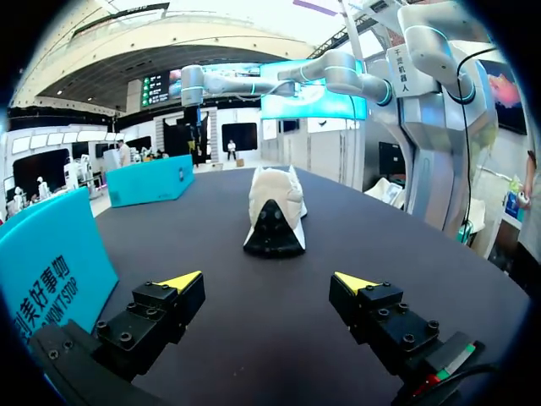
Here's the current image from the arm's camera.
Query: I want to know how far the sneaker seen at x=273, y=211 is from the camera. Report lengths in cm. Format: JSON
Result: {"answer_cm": 22.6}
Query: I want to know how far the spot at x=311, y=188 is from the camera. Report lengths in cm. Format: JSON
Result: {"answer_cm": 64.7}
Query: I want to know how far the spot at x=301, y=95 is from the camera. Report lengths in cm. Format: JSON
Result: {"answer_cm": 145.3}
